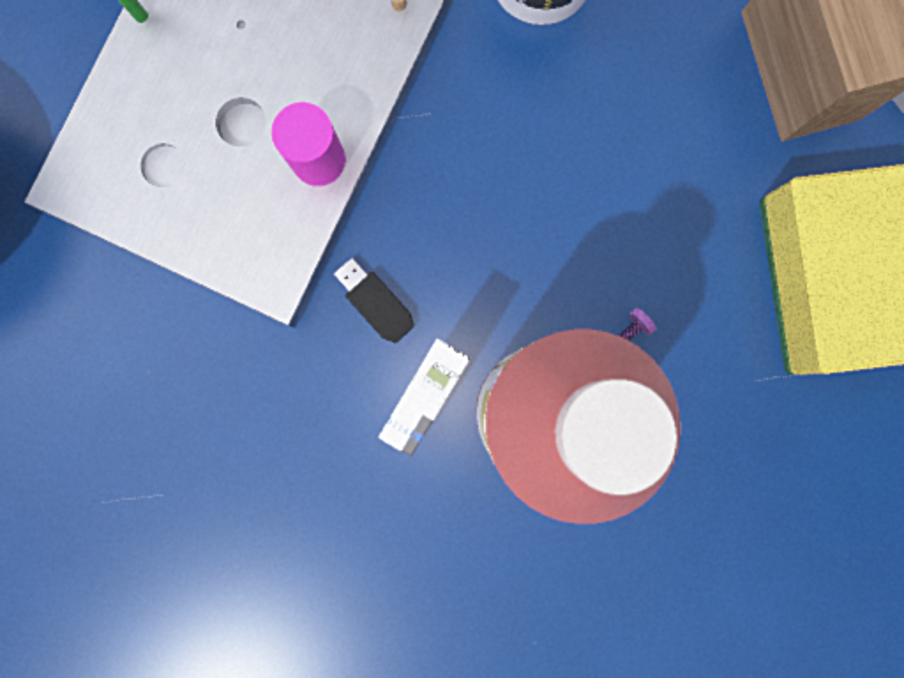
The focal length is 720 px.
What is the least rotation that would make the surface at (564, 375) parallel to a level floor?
60 deg.

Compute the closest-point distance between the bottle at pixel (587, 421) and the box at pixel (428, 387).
1.2 centimeters.

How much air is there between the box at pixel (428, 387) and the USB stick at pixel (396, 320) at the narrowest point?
1.7 centimeters.

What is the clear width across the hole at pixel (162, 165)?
2.2 centimeters.

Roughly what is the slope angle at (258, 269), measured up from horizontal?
0 deg.

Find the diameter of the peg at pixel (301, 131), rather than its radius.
2.7 centimeters.

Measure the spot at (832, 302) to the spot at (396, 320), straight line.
20.1 centimeters.

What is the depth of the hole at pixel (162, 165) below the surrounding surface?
0.4 centimeters.

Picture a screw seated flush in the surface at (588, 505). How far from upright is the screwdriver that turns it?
60 deg.

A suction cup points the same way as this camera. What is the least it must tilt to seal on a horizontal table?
4 deg.

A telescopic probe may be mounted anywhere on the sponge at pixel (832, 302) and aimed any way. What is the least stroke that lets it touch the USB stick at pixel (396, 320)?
18.1 centimeters.

